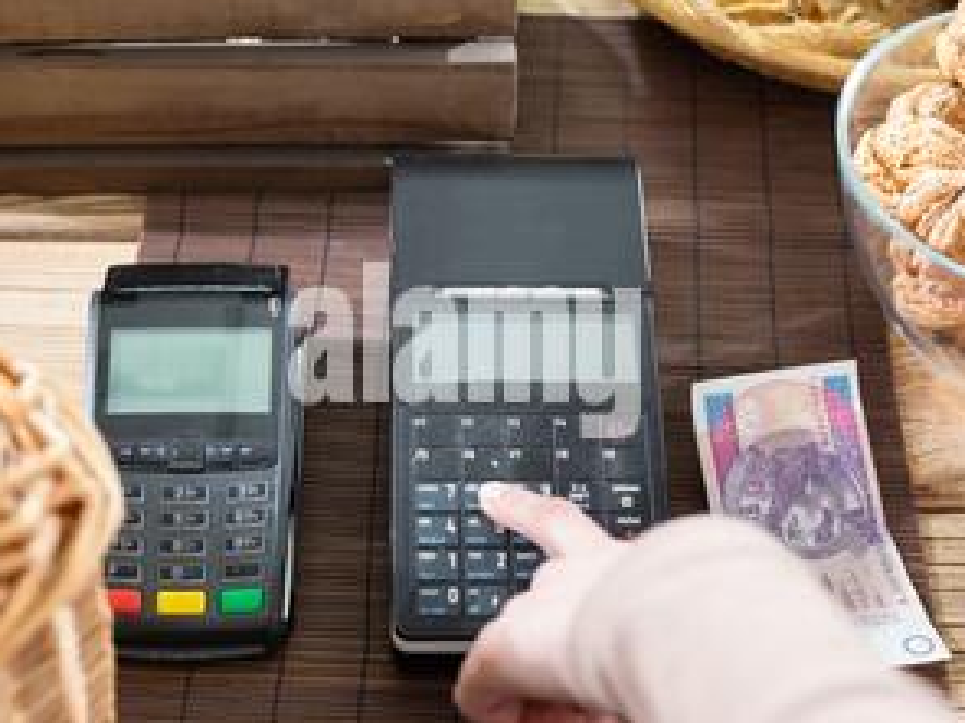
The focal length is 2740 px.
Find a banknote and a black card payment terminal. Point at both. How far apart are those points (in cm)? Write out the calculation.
Banknote: at (812, 492), depth ≈ 97.4 cm
Black card payment terminal: at (515, 374), depth ≈ 97.2 cm
Offset in the image plane ≈ 11.4 cm
Depth offset = 97.4 − 97.2 = 0.2 cm
Total distance = √(offset in the image plane² + depth offset²) = √(11.4² + 0.2²) = 11.4 cm
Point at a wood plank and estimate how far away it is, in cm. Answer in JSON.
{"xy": [132, 93], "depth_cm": 106.7}
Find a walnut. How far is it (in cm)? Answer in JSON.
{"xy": [911, 155], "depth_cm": 98.4}
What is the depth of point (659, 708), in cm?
73.8
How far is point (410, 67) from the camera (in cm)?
105.8
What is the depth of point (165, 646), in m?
0.927
